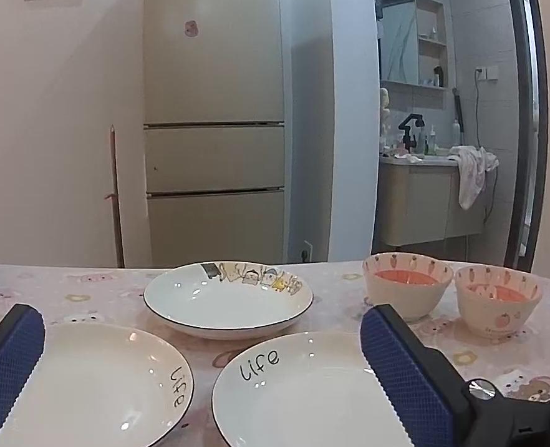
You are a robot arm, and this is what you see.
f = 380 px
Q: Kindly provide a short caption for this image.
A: Tableware on a patterned tablecloth at home
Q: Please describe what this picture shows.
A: Several plates and bowls rest on a table with a patterned cover, with a tall refrigerator and a washbasin area in the background.
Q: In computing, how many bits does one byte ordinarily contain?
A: Eight bits
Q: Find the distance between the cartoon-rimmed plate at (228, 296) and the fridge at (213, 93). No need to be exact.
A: 96 centimeters
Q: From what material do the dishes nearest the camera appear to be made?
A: Glazed ceramic
